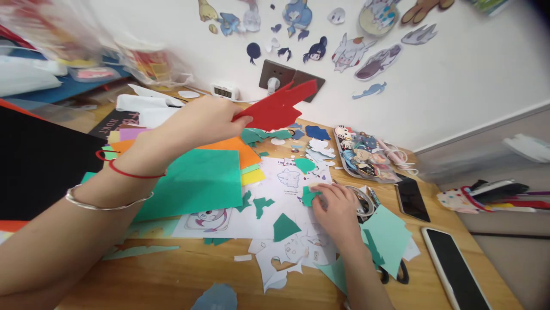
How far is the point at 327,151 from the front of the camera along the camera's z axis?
1.330ft

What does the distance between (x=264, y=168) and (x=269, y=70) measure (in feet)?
1.09

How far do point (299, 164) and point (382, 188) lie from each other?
0.26 m

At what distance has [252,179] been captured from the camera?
287 mm

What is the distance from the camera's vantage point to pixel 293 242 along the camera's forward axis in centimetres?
23.3

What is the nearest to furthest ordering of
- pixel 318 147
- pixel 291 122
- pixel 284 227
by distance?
1. pixel 284 227
2. pixel 291 122
3. pixel 318 147

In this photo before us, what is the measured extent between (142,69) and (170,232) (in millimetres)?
463

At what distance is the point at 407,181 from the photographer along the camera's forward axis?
21.12 inches

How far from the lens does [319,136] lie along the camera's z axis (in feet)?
1.49

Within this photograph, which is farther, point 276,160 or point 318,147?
point 318,147

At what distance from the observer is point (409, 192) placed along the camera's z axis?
49.4cm

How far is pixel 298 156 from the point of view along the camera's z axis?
36.7 cm

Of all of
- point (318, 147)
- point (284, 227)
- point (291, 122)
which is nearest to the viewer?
point (284, 227)

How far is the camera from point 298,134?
16.83 inches

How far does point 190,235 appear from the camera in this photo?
0.20 m

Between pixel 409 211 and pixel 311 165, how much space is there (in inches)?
15.52

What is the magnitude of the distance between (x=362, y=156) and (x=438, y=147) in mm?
371

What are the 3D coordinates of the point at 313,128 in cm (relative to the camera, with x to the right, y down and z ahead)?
(13.3, -12.3, 47.3)

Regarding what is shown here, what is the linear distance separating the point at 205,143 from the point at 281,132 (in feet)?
0.88

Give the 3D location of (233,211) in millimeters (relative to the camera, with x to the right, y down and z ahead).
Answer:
(-73, 132, 238)

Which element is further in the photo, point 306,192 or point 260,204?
point 306,192

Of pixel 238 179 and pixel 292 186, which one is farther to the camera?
pixel 292 186

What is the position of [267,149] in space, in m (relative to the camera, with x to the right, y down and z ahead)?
(-0.019, -0.020, 0.355)
